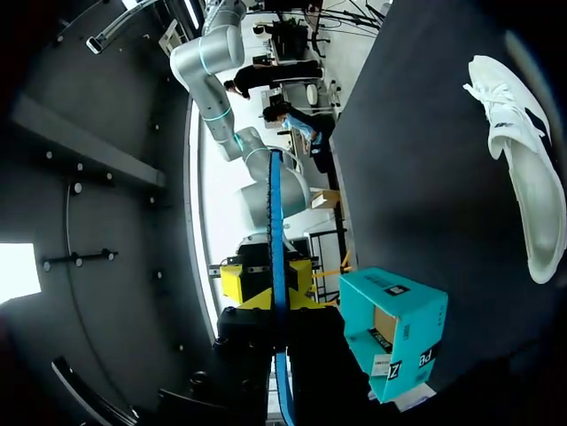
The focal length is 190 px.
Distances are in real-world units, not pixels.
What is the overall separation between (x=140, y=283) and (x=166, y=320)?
0.876m

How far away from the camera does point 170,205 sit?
2.883 m

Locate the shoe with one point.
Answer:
[524, 177]

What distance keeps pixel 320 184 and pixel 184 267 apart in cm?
272.3

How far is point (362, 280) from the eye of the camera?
53.6cm

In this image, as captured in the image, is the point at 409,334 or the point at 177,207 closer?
the point at 409,334

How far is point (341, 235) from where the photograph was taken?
126.67 inches

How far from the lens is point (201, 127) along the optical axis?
331.9 cm

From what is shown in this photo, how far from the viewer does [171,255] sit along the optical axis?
283.4 centimetres

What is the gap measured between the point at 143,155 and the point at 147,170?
583 millimetres

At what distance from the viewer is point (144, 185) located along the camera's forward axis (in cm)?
234.4

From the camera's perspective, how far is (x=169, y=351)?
220.8 centimetres

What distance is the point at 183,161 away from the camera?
114.78 inches

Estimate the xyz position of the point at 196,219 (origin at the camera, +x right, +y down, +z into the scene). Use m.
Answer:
(-1.423, 0.033, 2.886)

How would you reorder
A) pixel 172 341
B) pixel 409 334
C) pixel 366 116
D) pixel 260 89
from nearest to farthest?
pixel 409 334 → pixel 366 116 → pixel 172 341 → pixel 260 89

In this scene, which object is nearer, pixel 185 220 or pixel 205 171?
pixel 185 220

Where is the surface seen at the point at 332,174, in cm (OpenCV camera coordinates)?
(85.8, -73.0, 303.2)

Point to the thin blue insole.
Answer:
[275, 205]

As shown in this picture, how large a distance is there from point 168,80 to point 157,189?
2.785m
